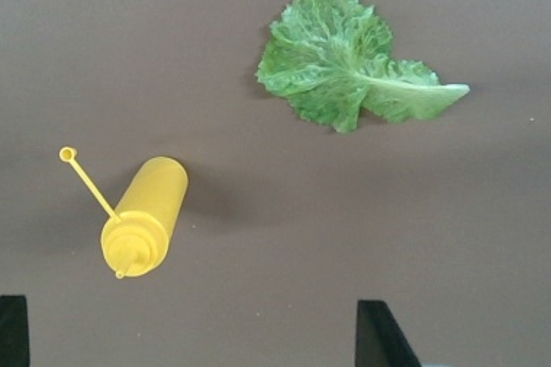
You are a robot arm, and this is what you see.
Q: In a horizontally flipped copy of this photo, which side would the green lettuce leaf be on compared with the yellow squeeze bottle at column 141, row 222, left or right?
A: Left
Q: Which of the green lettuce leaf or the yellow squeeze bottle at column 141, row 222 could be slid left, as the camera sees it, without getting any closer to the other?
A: The yellow squeeze bottle
